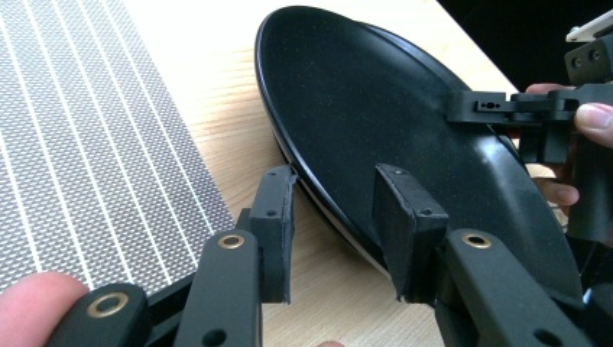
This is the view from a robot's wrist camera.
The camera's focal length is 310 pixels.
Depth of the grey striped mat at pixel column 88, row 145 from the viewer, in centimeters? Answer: Roughly 14.5 centimetres
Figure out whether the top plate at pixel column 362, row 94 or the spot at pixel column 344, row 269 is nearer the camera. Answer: The spot at pixel column 344, row 269
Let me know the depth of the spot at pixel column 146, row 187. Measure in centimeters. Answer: Roughly 14.8 centimetres
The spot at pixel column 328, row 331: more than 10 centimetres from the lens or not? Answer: Yes
